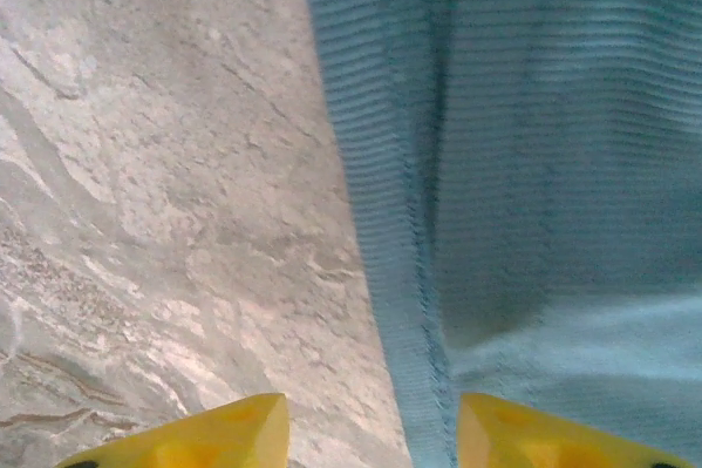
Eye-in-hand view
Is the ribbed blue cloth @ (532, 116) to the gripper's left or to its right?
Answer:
right
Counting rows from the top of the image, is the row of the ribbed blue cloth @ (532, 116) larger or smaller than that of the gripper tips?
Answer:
smaller
